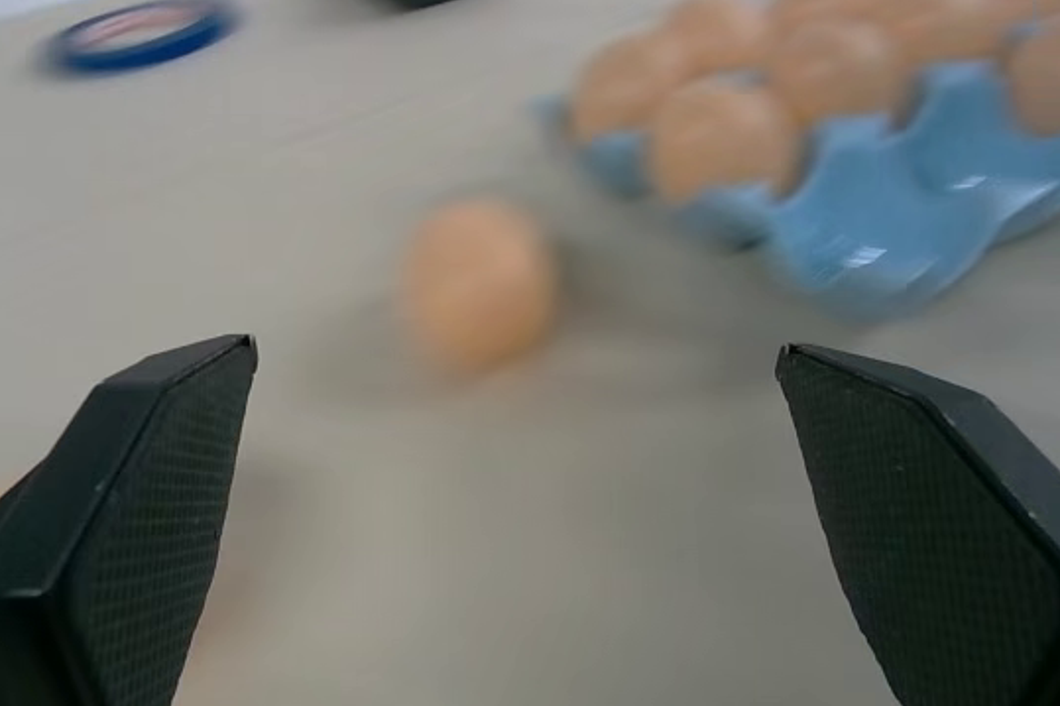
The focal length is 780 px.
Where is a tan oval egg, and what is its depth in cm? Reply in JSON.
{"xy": [480, 274], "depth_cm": 19.0}
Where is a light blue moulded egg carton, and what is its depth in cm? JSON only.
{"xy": [895, 211], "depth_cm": 19.7}
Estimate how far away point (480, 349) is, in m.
0.191
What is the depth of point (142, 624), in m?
0.067
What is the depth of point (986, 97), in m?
0.218
